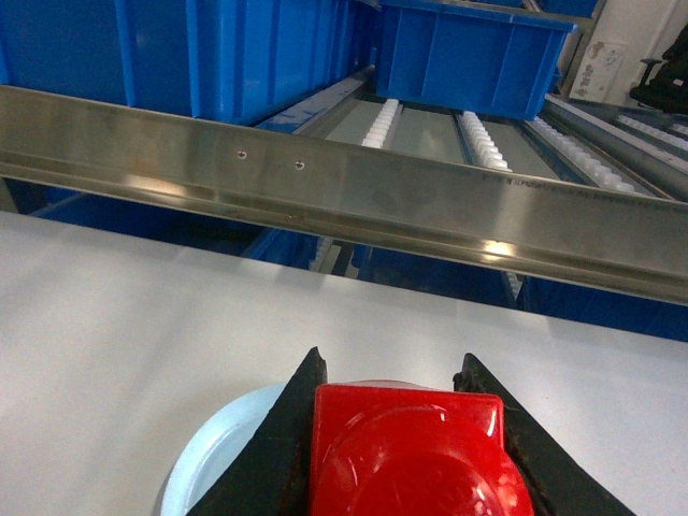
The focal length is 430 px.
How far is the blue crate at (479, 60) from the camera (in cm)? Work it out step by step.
True size ≈ 32.2 cm
Endpoints: (382, 46), (553, 71)
Size in the image = √((553 - 382)² + (71 - 46)²) = 173 px
Depth = focal length · true size / size in the image = 430 · 32.2 / 173 = 80.0 cm
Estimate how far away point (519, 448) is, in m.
0.067
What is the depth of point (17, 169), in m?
0.461
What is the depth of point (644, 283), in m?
0.422
